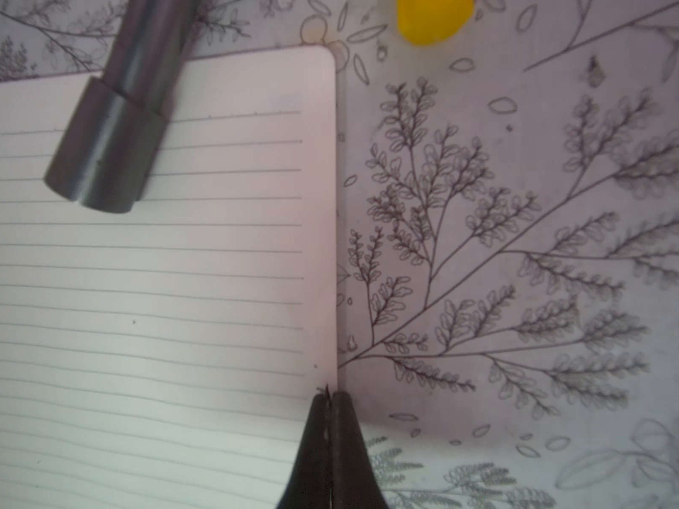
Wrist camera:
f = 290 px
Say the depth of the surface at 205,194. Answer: I'd say 0.092 m.
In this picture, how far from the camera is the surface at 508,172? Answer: Somewhere near 0.080 m.
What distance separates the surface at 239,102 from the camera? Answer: It's 0.086 m away.
